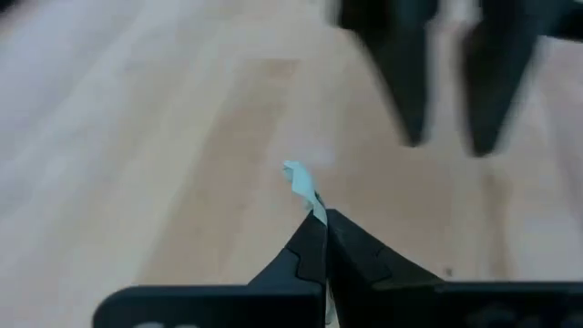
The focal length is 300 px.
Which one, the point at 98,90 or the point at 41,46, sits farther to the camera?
the point at 41,46

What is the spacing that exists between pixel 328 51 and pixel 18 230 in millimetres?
257

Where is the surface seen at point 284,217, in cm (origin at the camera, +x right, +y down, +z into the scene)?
(-0.5, 3.0, 17.6)

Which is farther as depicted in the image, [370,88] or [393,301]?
[370,88]

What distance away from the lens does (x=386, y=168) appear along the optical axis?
0.624 feet

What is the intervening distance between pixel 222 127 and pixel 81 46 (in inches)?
7.42

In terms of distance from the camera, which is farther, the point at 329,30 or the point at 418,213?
the point at 329,30

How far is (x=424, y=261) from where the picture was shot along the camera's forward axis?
0.158 metres

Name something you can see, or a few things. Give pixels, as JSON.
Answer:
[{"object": "sachet", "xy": [316, 211]}]

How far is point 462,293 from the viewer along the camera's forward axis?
0.035m

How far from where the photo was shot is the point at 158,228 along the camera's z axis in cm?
17.8

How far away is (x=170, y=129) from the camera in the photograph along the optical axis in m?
0.219

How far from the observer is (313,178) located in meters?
0.190

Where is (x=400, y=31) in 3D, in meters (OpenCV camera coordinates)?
(0.036, -0.047, 0.100)

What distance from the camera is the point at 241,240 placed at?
17.1cm

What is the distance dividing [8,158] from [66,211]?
0.077 meters

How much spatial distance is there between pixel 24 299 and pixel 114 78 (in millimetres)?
177

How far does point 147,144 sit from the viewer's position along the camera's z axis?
0.700 ft
